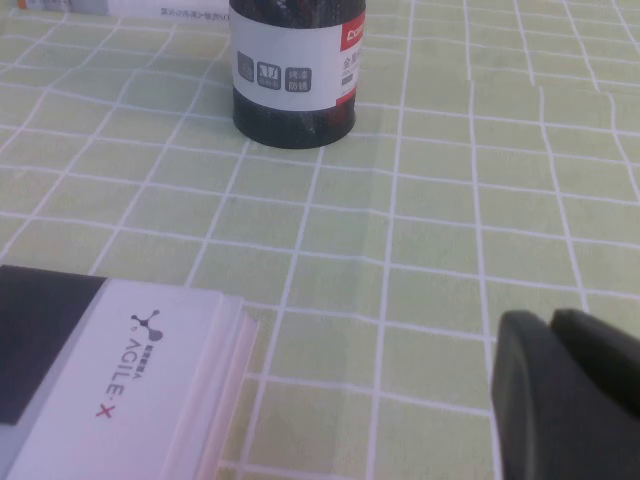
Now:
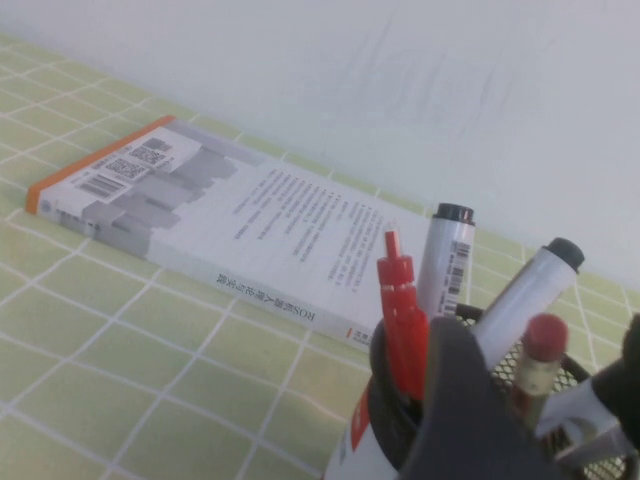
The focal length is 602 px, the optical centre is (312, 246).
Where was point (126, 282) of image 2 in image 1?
[100, 29]
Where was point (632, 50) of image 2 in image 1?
out of view
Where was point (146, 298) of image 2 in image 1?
[116, 34]
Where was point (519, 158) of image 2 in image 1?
out of view
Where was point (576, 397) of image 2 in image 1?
out of view
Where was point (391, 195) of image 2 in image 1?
out of view
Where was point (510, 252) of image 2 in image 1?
out of view
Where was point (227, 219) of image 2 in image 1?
out of view
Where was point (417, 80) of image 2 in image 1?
out of view
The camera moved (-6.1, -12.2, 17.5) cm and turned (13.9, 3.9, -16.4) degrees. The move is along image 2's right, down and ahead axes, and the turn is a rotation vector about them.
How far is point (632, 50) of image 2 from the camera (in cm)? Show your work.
Same point in image 1: out of view, so can't triangulate
Depth by eye: about 48.5 cm
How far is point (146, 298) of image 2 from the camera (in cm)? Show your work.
Same point in image 1: (116, 34)
Lens distortion: small
Corrected for the turn = (116, 34) rotated by (-13.9, -3.9, 16.4) degrees = (129, 134)
Shift in y = 134 - 298 = -164 px
Pixels from centre = 134 - 246 = -112 px
Depth = (focal length * move down - pixels from centre * move ahead) / shift = (602 * (-12.2) - (-112) * 17.5) / (-164) = (-7344.4 - (-1960)) / (-164) = -5384.4 / (-164) = 32.8 cm
